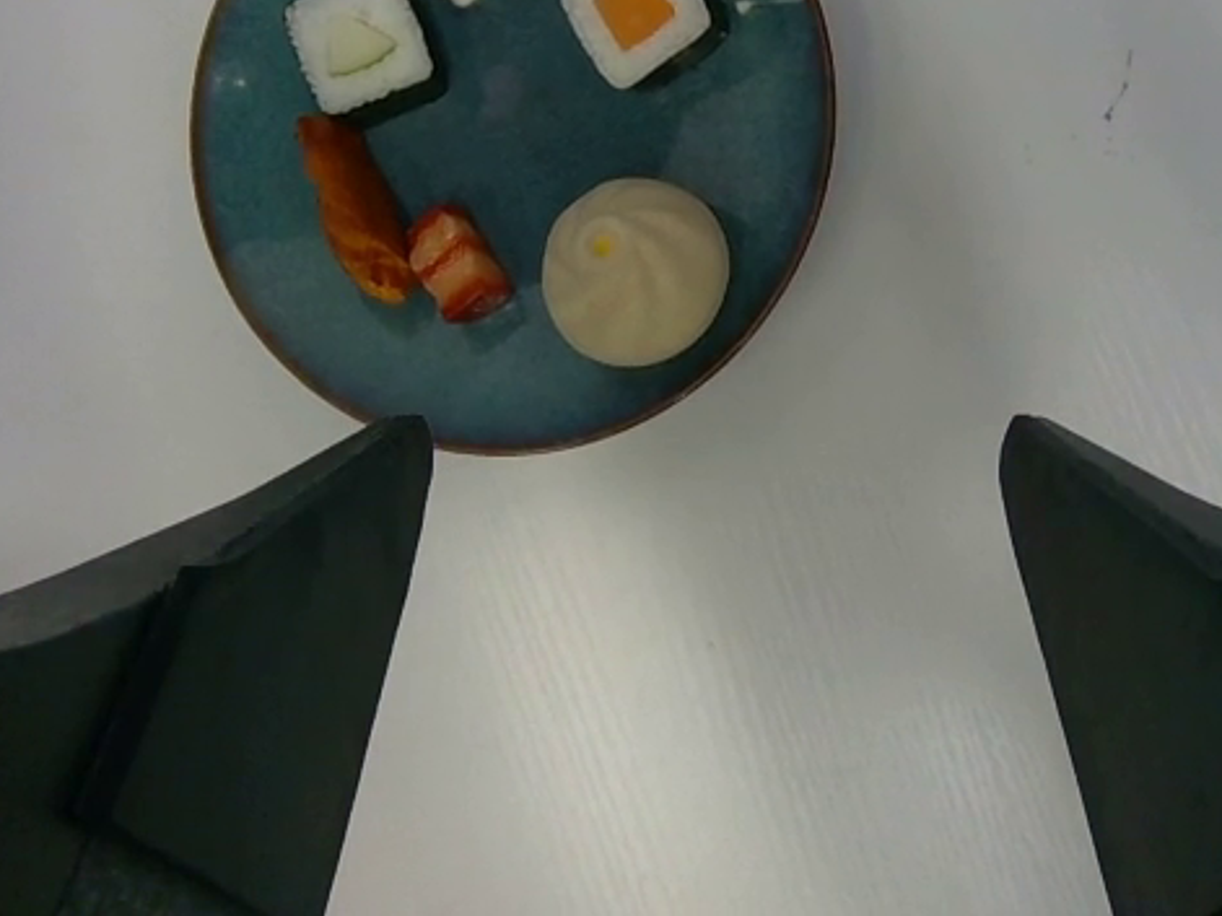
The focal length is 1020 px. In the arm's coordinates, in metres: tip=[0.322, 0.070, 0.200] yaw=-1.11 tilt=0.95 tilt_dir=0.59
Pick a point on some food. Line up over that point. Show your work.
Food: pixel (636, 273)
Spot straight below the gripper: (817, 405)
Error right in the image ≈ -0.048 m
Error up in the image ≈ 0.039 m
Image right, in the arm's axes = (cos(yaw), sin(yaw)) = (cos(-1.11), sin(-1.11)) = (0.445, -0.896)
Image up, in the arm's axes = (-sin(yaw), cos(yaw)) = (0.896, 0.445)
Move = error right * image right + error up * image up = -0.048 * (0.445, -0.896) + 0.039 * (0.896, 0.445) = (0.014, 0.060) m
New position = tip + move = (0.322, 0.070) + (0.014, 0.060) = (0.336, 0.130) m
Distance to move = sqrt(0.014^2 + 0.060^2) = 0.062 m
Lined up already (within 0.02 m)? 0.062 >= 0.02, so no
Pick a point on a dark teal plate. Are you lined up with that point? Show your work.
Dark teal plate: pixel (525, 131)
Spot straight below the gripper: (817, 405)
Error right in the image ≈ -0.097 m
Error up in the image ≈ 0.093 m
Image right, in the arm's axes = (cos(yaw), sin(yaw)) = (cos(-1.11), sin(-1.11)) = (0.445, -0.896)
Image up, in the arm's axes = (-sin(yaw), cos(yaw)) = (0.896, 0.445)
Move = error right * image right + error up * image up = -0.097 * (0.445, -0.896) + 0.093 * (0.896, 0.445) = (0.040, 0.128) m
New position = tip + move = (0.322, 0.070) + (0.040, 0.128) = (0.362, 0.198) m
Distance to move = sqrt(0.040^2 + 0.128^2) = 0.134 m
Lined up (within 0.02 m)? 0.134 >= 0.02, so no
